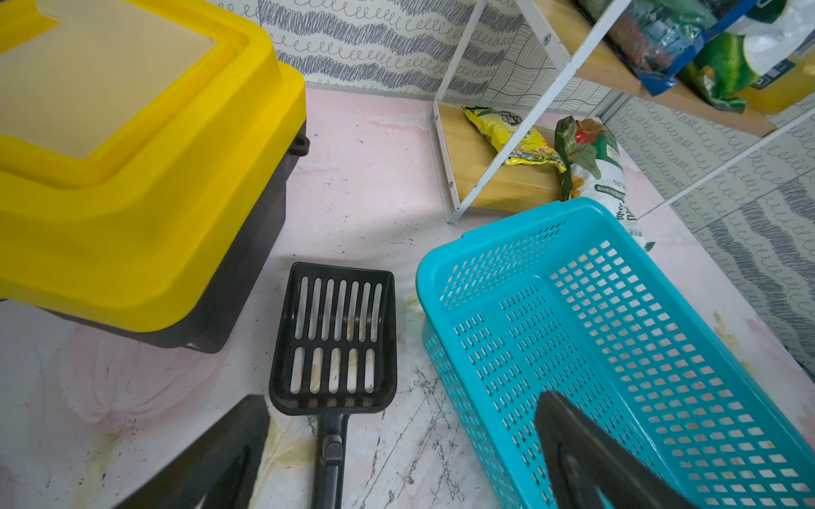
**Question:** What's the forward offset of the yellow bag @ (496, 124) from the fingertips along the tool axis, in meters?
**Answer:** 0.379m

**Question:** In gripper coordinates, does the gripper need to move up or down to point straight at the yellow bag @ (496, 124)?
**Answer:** Up

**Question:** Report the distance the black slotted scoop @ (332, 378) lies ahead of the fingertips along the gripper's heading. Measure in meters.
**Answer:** 0.114m

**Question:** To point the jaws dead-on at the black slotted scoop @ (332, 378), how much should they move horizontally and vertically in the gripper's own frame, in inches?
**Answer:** 2.4in left, 4.8in down

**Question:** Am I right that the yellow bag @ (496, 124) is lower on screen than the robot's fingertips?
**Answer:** No

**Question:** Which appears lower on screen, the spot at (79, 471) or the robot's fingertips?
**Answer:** The spot at (79, 471)

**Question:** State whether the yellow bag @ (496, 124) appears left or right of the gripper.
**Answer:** Right

